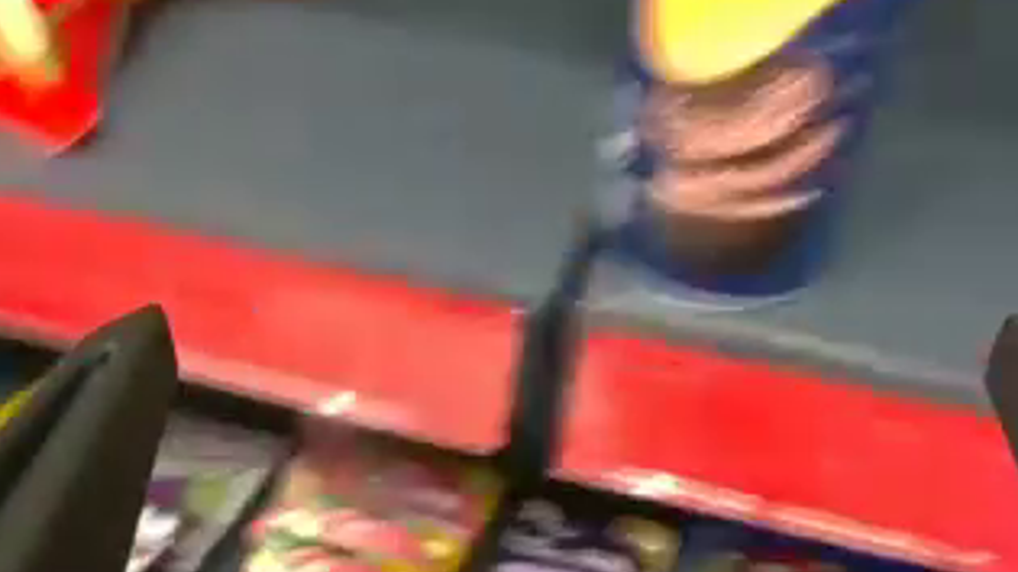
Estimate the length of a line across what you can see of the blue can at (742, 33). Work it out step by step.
Physical size ≈ 5.8 cm
Edge pixels: (631, 15), (883, 57)
Size in the image = √((883 - 631)² + (57 - 15)²) = 255 px
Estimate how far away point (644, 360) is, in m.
0.28
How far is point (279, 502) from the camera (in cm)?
72.1
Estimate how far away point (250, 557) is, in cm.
69.9
